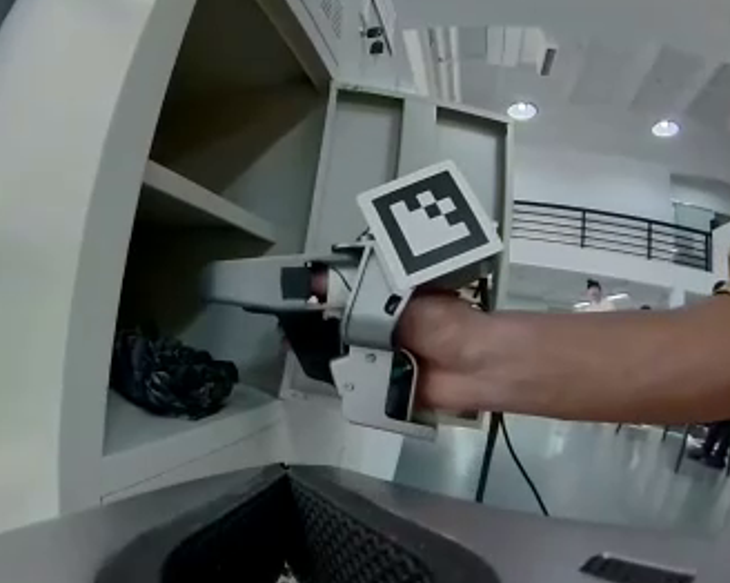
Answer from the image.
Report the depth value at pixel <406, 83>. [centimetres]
93.4 cm
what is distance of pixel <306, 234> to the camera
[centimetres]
42.8 cm
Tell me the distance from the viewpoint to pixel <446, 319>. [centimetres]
19.6 cm
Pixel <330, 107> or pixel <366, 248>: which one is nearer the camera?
pixel <366, 248>
